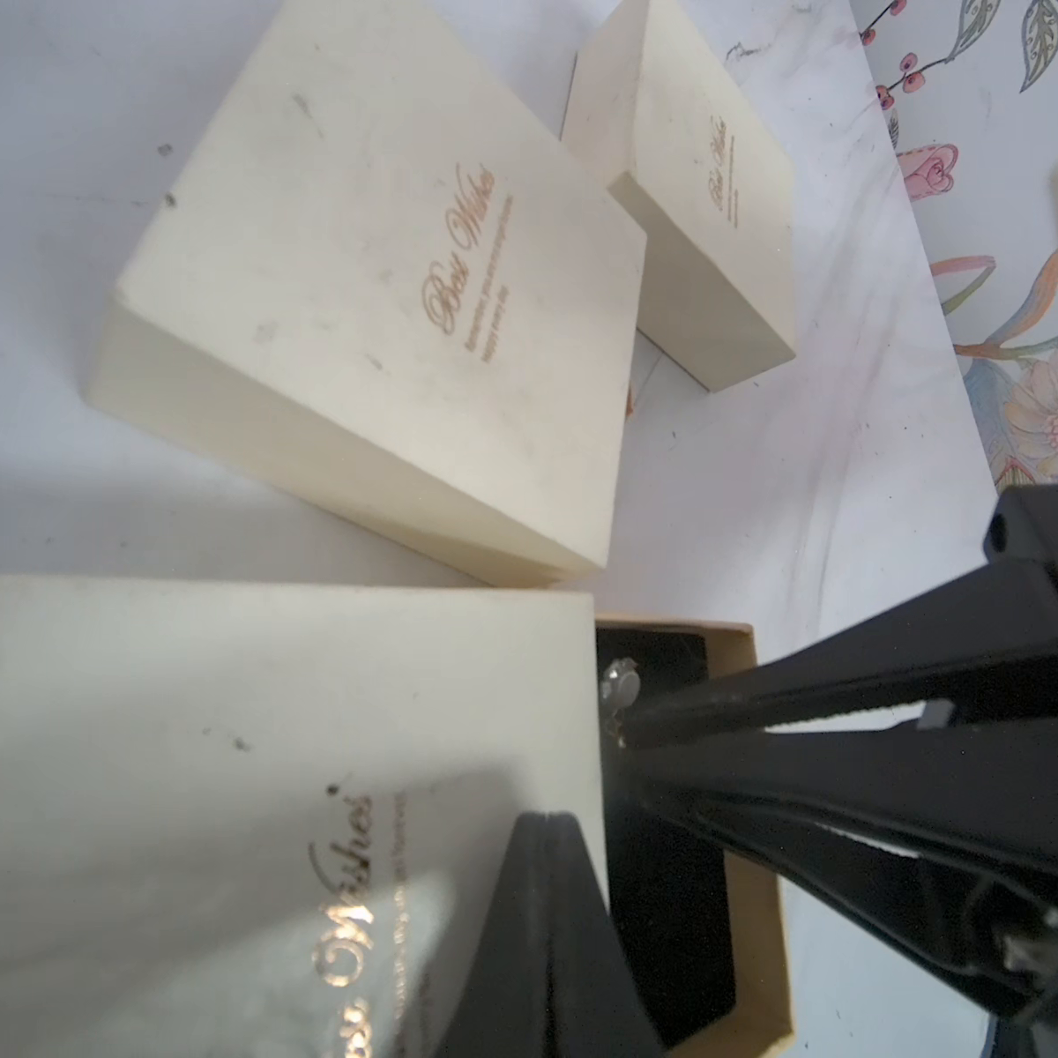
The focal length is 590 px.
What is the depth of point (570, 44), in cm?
21.9
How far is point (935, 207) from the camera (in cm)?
58.0
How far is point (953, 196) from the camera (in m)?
0.569
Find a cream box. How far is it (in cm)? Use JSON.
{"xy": [368, 328], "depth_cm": 9.7}
